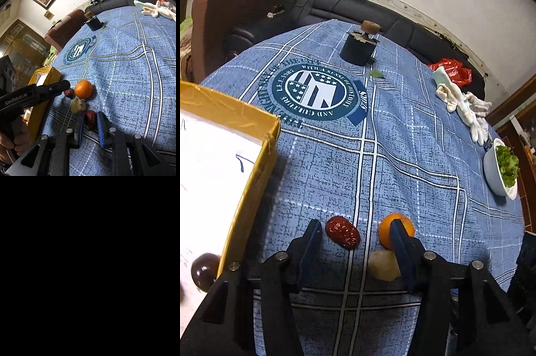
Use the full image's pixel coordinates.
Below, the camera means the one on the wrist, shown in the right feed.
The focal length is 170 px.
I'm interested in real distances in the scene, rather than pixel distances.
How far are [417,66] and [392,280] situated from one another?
0.518 m

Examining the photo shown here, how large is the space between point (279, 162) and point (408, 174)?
14.8 centimetres

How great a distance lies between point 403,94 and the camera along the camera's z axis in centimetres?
28.3

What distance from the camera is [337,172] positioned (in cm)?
16.2

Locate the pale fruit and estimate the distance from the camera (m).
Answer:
(382, 264), 0.127 m

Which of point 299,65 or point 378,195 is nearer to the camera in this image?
point 378,195

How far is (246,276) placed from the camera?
5.9 centimetres

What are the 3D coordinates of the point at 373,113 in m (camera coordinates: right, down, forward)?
(0.022, -0.089, 0.223)

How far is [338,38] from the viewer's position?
0.293 meters

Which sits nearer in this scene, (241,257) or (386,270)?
(241,257)

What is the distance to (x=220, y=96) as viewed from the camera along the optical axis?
91mm

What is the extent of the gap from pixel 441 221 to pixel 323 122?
191mm

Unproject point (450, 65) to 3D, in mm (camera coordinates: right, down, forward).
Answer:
(581, -709, 767)

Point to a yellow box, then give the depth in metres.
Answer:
(254, 170), 0.085 metres

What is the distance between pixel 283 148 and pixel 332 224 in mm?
83

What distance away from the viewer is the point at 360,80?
242 millimetres

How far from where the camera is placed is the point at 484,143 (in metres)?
0.373

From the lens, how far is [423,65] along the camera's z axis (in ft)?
1.422

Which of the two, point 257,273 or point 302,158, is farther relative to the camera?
point 302,158
